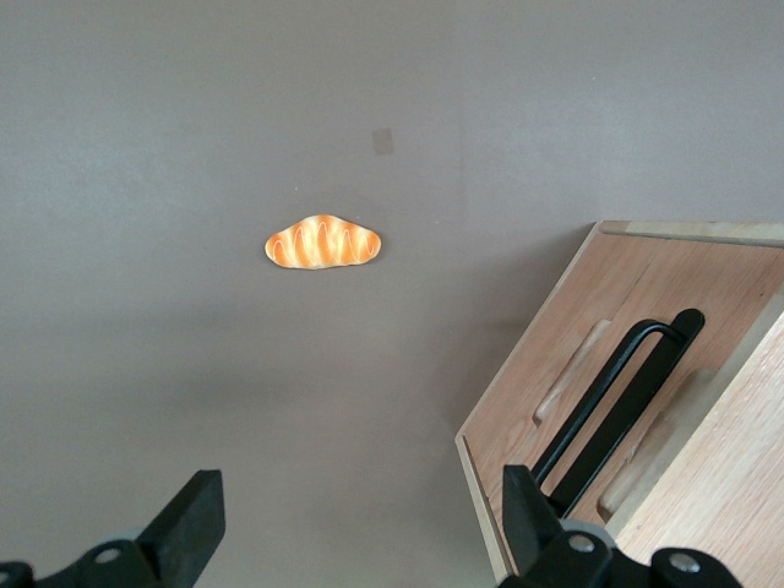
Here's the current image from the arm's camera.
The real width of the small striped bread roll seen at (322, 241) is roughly 6.2 cm.
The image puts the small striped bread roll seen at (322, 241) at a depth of 54.7 cm.
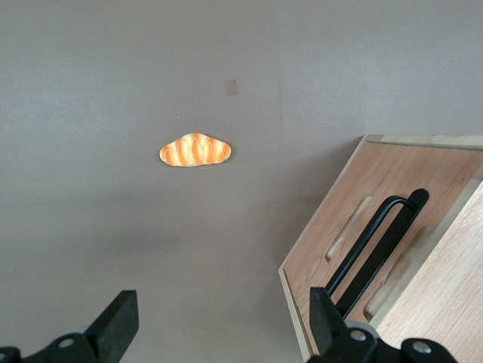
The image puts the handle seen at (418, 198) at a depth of 34.0 cm.
